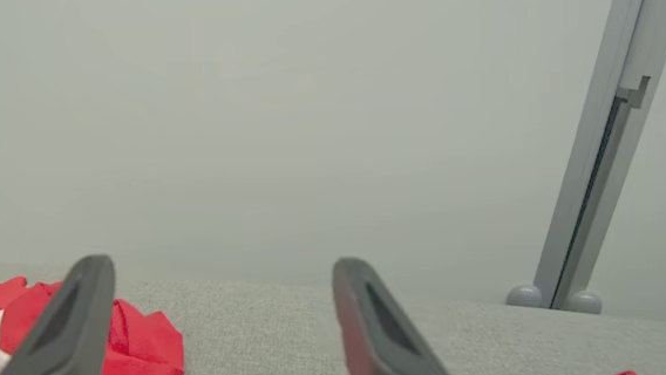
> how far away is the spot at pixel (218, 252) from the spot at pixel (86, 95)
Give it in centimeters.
25.8 centimeters.
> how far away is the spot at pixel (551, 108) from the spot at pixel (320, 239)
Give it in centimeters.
29.9 centimeters.
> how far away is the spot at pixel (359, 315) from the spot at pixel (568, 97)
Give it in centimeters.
64.9 centimeters.
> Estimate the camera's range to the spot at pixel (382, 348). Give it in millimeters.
83 millimeters.
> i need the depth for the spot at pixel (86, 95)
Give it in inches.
26.5 inches.
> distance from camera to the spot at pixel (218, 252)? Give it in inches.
29.1 inches.
